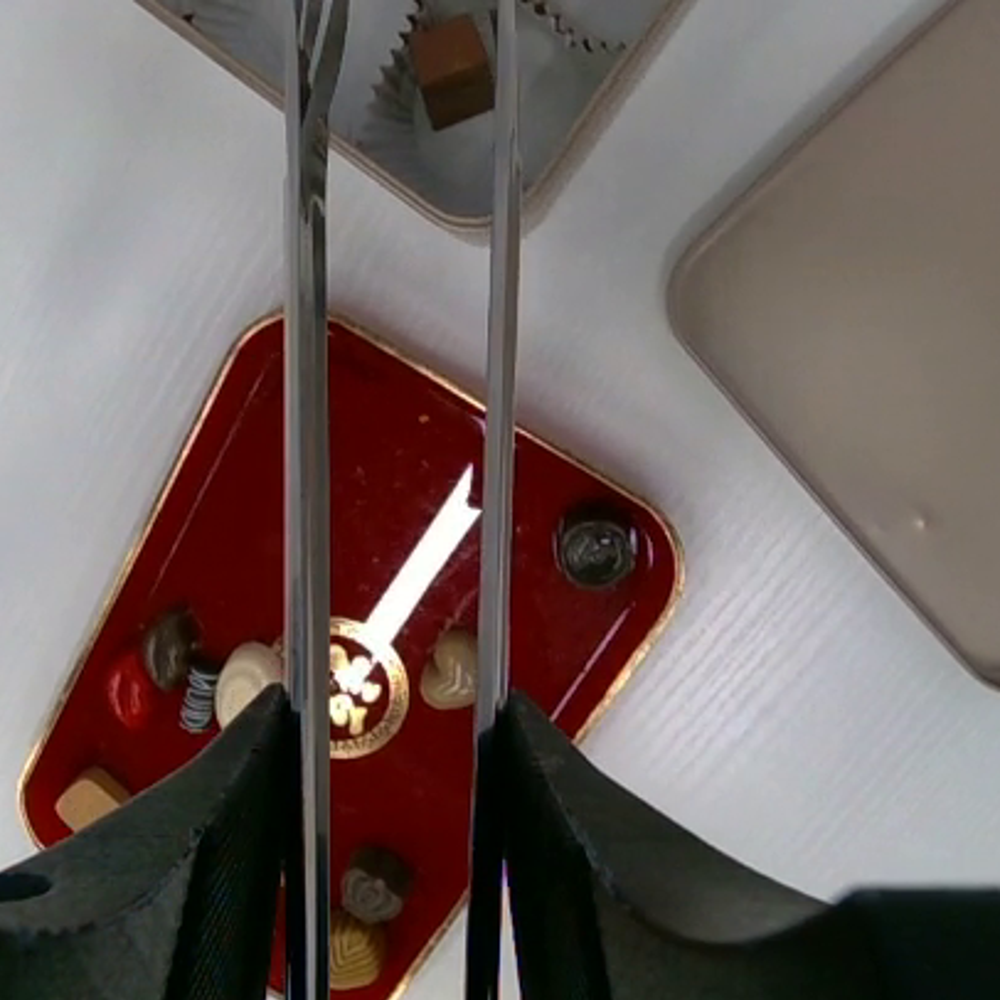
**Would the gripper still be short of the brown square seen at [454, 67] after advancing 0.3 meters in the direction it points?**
no

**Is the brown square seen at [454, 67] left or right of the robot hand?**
Right!

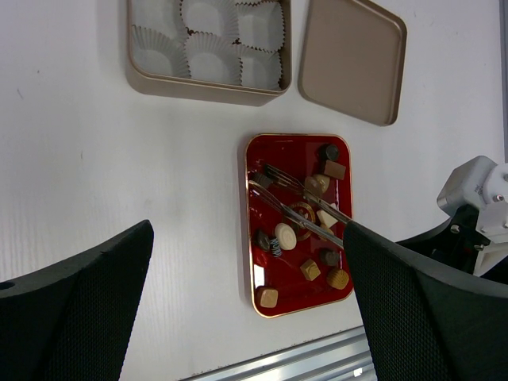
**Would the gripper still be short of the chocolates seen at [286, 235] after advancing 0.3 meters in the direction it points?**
no

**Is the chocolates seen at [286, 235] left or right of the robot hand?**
Right!

